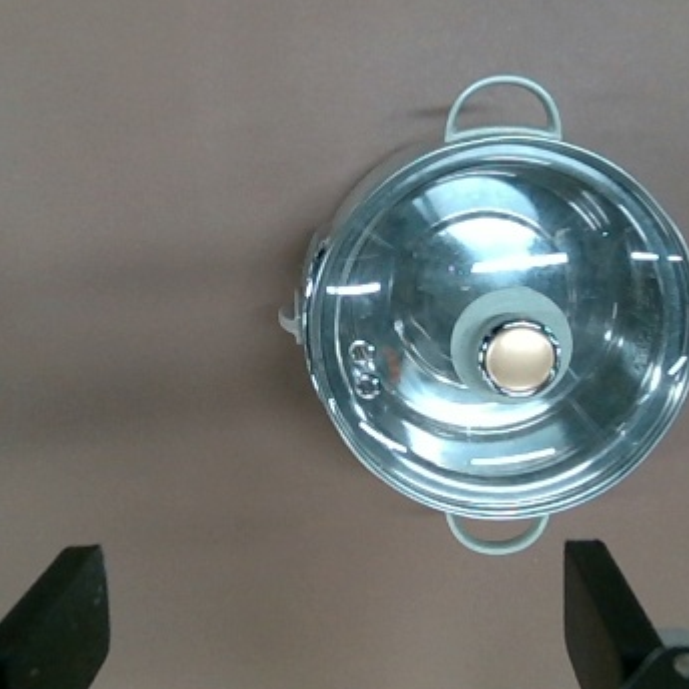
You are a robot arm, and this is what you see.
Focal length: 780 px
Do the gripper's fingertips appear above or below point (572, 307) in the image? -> Below
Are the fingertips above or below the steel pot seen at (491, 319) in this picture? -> Below
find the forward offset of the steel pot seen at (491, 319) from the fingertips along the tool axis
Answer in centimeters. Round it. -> Approx. 27 cm
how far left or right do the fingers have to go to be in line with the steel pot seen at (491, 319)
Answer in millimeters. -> 71 mm right
